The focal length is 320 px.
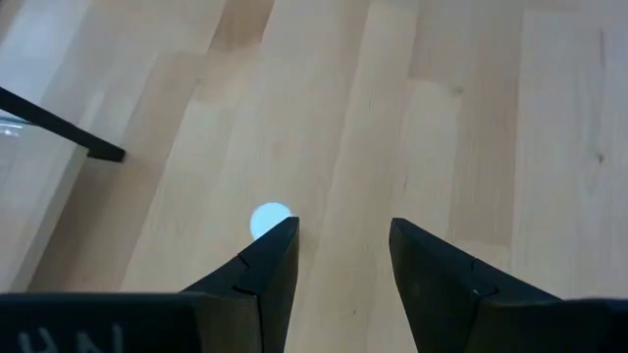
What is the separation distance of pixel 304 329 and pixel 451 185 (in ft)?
0.517

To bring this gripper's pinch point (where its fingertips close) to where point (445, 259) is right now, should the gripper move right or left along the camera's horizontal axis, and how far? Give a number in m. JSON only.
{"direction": "right", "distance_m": 0.020}

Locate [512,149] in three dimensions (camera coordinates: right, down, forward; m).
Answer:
(0.160, -0.025, 0.258)

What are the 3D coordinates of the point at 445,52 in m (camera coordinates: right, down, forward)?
(0.118, -0.116, 0.288)

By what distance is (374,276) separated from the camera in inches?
9.30

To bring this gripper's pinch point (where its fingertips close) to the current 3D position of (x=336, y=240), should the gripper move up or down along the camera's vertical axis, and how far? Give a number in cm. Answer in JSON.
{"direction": "down", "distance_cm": 2.8}

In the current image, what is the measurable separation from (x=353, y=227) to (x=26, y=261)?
8.89 inches

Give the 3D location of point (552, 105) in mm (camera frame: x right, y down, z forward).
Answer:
(201, -63, 267)

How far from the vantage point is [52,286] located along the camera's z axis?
24.4 cm

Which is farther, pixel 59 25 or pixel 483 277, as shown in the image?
pixel 59 25

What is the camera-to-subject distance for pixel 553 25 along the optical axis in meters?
0.291

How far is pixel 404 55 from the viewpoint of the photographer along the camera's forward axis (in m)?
0.290

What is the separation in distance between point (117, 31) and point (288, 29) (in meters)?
0.174

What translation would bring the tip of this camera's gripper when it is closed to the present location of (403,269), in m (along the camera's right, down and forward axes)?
(0.015, 0.007, -0.019)

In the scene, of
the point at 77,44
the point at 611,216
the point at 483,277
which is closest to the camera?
the point at 483,277

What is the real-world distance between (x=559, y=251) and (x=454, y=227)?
77 millimetres

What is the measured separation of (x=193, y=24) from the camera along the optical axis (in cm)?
31.3

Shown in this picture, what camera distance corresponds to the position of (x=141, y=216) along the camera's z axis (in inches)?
10.17

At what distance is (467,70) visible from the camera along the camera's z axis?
282 mm

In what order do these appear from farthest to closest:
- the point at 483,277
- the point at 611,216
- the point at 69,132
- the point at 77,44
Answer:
1. the point at 77,44
2. the point at 611,216
3. the point at 69,132
4. the point at 483,277

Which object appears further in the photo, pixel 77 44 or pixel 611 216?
pixel 77 44

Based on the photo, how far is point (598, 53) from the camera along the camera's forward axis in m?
0.280

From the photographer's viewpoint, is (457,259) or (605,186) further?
(605,186)

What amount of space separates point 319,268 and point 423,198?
0.098 m

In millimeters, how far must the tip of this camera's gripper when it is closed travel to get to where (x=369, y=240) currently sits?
140

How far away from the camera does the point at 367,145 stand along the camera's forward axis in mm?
266

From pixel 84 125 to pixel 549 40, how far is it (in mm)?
431
